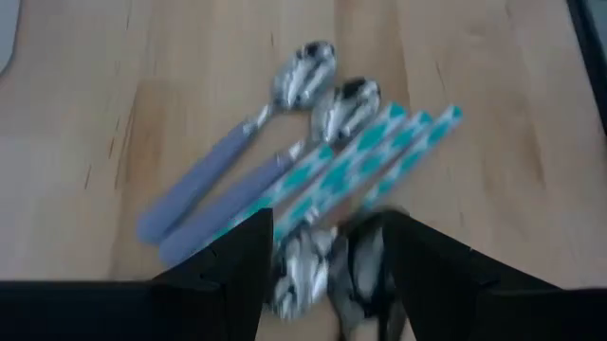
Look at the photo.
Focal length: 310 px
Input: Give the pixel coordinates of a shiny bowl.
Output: (299, 275)
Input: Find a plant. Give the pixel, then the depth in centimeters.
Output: This photo doesn't show any plant.
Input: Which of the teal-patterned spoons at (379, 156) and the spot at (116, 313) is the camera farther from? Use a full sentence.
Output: Of the teal-patterned spoons at (379, 156) and the spot at (116, 313), the more distant from the viewpoint is the teal-patterned spoons at (379, 156).
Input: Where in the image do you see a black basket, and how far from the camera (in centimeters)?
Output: I don't see the black basket anywhere in the frame.
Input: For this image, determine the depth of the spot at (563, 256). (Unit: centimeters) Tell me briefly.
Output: The spot at (563, 256) appears at a camera distance of 19.2cm.
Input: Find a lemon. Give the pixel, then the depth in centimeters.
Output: This image doesn't seem to have a lemon in it.
